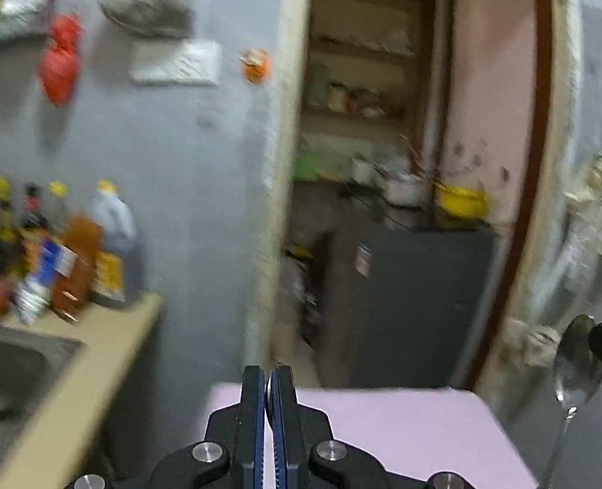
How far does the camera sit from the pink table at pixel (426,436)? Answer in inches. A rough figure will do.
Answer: 19 in
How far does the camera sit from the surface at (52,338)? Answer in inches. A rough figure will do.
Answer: 22 in
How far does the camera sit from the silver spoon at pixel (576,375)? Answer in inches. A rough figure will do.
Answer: 7 in
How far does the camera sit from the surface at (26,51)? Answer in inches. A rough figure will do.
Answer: 24 in
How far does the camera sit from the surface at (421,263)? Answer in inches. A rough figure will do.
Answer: 49 in
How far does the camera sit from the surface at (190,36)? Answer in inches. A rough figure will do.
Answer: 26 in
